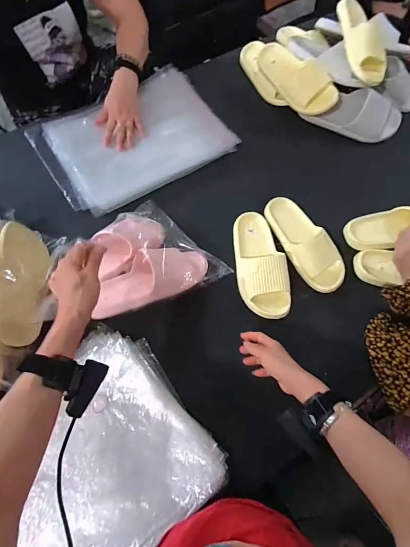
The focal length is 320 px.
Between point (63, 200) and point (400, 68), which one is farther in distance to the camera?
point (400, 68)

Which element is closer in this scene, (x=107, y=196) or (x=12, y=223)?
(x=12, y=223)

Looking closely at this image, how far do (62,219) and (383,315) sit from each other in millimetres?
739

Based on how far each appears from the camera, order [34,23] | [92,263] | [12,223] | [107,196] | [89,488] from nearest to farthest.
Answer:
1. [92,263]
2. [89,488]
3. [12,223]
4. [107,196]
5. [34,23]

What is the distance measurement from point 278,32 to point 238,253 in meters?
0.78

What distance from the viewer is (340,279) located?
27.03 inches

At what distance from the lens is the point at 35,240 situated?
0.67 meters

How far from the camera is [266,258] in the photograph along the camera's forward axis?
0.65m

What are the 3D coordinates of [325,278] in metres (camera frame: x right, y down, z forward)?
(0.261, 0.010, 0.685)

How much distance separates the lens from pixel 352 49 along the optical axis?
2.503ft

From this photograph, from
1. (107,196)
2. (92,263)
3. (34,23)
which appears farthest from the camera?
(34,23)

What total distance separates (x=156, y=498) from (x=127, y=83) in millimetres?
900

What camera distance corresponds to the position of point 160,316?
63.8 centimetres

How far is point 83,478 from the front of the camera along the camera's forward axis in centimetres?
52.2

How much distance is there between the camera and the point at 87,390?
0.40 meters

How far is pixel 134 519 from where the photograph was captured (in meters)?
0.50

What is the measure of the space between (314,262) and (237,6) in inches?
42.53

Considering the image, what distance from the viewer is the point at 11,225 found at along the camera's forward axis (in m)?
0.64

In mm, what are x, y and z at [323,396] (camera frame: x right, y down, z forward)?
(163, 169, 436)

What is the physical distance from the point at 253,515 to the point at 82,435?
30.0 cm

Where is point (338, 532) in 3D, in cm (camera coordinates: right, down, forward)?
(33.7, 65.4, 80.1)

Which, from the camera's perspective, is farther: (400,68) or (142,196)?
(400,68)

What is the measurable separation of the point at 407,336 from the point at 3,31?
1.19 meters
